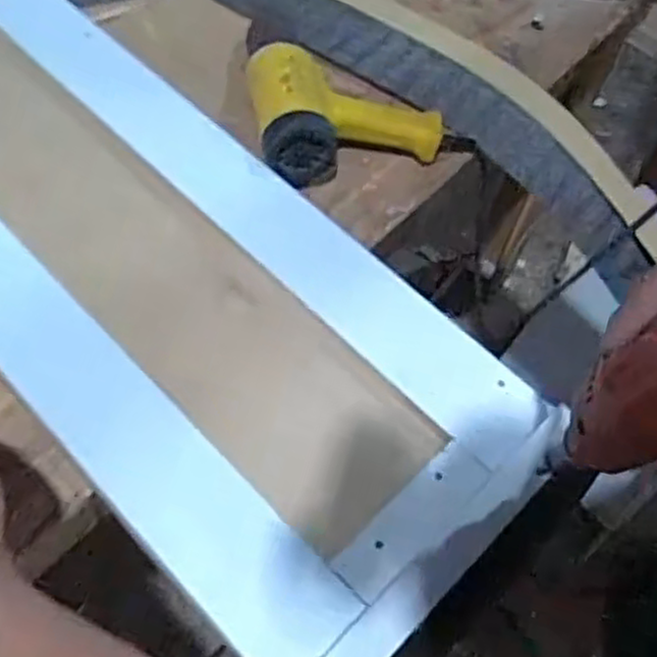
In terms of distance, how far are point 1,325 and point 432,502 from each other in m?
0.365

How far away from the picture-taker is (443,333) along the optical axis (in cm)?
63.3

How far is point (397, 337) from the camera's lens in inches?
24.85

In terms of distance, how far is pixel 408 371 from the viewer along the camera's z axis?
619mm

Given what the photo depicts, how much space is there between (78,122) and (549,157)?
483 mm

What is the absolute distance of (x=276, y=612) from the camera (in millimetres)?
510

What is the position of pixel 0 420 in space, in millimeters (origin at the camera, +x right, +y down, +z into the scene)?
(-257, 72, 597)

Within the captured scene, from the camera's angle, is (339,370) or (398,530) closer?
(398,530)

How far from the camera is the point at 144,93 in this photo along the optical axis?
740mm

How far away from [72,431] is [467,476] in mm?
295

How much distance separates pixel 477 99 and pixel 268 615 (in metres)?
0.576

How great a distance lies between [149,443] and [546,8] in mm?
704

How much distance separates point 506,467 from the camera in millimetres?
558

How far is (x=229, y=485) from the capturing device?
0.548m

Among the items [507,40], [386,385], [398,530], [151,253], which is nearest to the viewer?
[398,530]

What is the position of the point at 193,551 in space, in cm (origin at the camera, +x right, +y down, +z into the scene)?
(-9.3, 15.3, 52.6)

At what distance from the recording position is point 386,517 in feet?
1.803

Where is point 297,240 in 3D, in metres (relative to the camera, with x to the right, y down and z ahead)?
(-0.027, -0.078, 0.670)

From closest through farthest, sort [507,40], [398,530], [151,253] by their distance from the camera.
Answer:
[398,530], [151,253], [507,40]

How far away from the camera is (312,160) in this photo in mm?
718

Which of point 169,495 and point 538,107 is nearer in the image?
point 169,495
